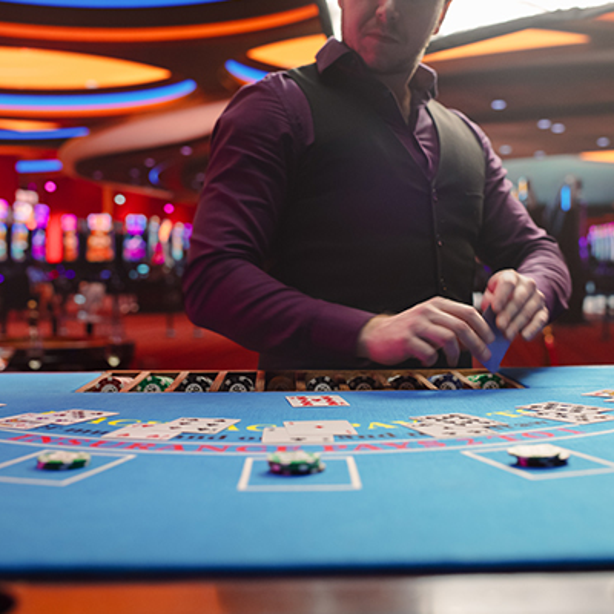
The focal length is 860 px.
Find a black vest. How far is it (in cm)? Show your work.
Pixel: (378, 209)
Endpoints: (298, 68), (427, 298)
Size in the image = sqrt((427 - 298)^2 + (298 - 68)^2) = 264 px
True size: about 48.2 cm
Depth = focal length * true size / size in the image = 860 * 48.2 / 264 = 157.0 cm
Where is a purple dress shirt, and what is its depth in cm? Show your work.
Pixel: (261, 201)
Endpoints: (194, 232), (516, 198)
Size in the image = sqrt((516 - 194)^2 + (232 - 198)^2) = 324 px
True size: about 55.6 cm
Depth = focal length * true size / size in the image = 860 * 55.6 / 324 = 147.6 cm
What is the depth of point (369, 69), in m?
1.620
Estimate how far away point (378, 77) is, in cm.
164.1
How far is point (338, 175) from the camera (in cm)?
155.5
